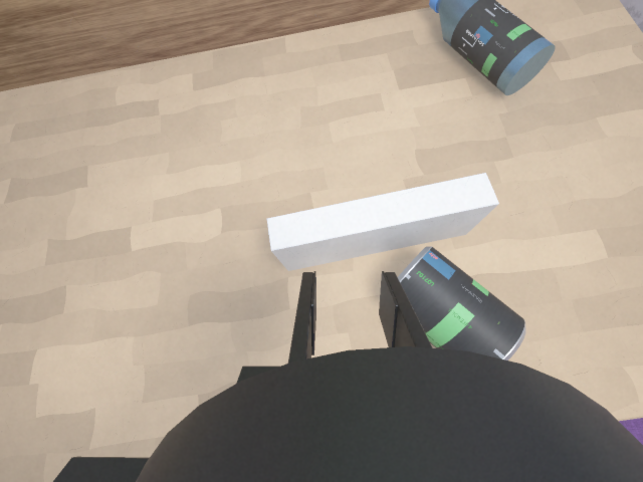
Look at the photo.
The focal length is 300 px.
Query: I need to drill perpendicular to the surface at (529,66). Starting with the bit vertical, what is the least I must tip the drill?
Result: 89°.
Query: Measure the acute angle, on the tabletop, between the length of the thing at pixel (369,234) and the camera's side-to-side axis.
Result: 11°.
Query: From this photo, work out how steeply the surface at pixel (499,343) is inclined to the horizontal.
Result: 8°.
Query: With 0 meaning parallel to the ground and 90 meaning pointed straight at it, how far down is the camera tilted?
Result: 71°.
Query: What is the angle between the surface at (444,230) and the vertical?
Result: 0°.
